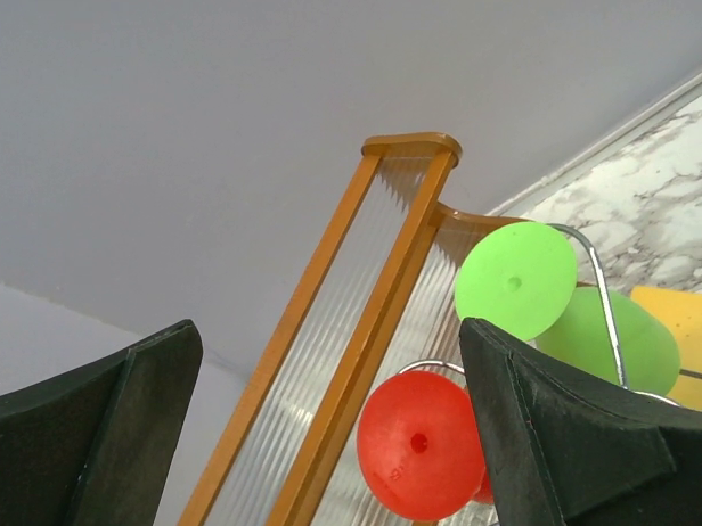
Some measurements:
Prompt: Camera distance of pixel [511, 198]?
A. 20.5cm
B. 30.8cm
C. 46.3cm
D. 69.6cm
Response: D

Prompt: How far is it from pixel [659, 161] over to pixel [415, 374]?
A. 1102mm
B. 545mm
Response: B

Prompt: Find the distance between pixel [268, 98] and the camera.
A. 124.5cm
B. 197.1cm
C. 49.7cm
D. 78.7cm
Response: C

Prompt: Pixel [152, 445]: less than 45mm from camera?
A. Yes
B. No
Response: B

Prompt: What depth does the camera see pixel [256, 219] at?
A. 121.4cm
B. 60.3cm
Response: B

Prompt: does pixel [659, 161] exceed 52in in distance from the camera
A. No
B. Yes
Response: A

